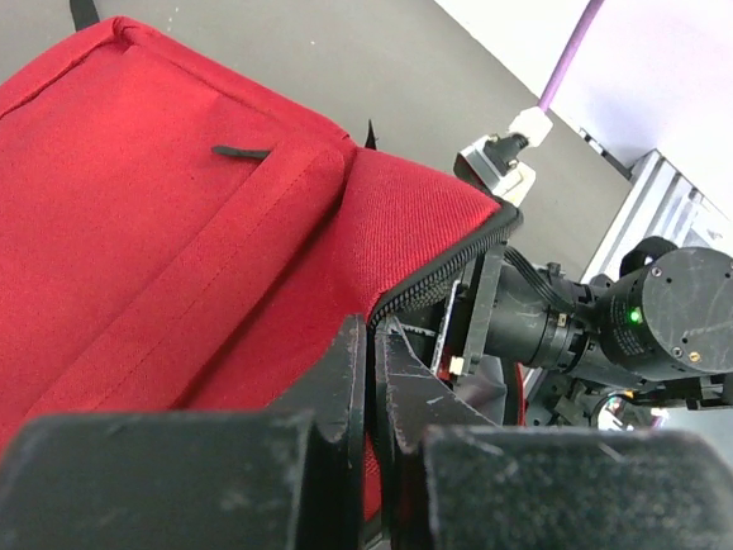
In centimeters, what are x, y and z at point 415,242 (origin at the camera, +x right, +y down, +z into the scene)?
(1.5, -1.0, 15.4)

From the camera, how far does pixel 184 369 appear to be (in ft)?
0.903

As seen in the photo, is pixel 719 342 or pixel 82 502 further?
pixel 719 342

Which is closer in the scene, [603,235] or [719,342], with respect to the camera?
[719,342]

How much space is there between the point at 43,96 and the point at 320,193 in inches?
8.58

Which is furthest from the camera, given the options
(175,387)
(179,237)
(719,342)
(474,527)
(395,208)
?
(179,237)

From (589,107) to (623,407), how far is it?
1.221ft

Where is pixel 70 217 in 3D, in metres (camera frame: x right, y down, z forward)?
(-0.197, -0.038, 0.327)

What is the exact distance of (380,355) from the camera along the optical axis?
0.109 metres

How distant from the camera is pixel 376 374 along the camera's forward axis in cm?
10.0

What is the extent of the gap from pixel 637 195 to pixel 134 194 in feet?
1.857

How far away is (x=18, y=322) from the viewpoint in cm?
30.6

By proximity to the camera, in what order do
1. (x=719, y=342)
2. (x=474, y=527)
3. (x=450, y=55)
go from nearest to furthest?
(x=474, y=527) → (x=719, y=342) → (x=450, y=55)

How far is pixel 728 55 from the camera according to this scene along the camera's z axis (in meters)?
0.494

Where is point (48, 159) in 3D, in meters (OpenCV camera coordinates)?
(-0.217, -0.079, 0.334)

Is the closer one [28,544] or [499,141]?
[28,544]

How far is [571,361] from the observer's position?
284 millimetres

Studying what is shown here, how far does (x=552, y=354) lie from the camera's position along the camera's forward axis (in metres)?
0.282

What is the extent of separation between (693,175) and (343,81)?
18.37 inches

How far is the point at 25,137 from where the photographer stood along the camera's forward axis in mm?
337

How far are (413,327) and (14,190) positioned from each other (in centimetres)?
28.1

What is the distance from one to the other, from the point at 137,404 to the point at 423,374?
0.225m

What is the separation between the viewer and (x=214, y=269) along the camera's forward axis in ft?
0.945
